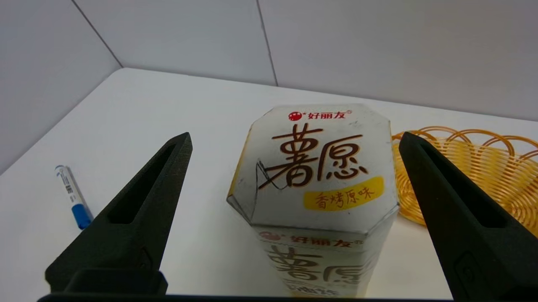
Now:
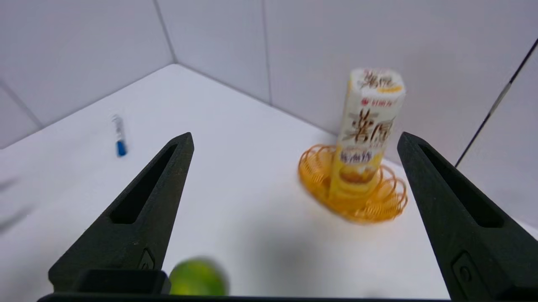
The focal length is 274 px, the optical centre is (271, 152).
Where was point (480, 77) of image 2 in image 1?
out of view
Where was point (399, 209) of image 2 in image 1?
out of view
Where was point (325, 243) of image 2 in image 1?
hidden
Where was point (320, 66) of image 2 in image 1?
out of view
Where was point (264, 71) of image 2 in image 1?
[258, 37]
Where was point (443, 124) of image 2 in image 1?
out of view
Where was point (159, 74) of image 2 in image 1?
[104, 88]
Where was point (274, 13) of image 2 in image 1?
out of view
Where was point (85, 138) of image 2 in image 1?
[22, 215]
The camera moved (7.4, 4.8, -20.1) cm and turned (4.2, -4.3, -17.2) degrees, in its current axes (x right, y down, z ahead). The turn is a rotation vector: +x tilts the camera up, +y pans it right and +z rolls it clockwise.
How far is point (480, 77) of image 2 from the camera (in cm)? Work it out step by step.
Same point in image 1: out of view, so can't triangulate
Depth by eye ≈ 34.8 cm
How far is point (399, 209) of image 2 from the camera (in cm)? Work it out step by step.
Same point in image 1: out of view, so can't triangulate
Depth by eye ≈ 43.4 cm
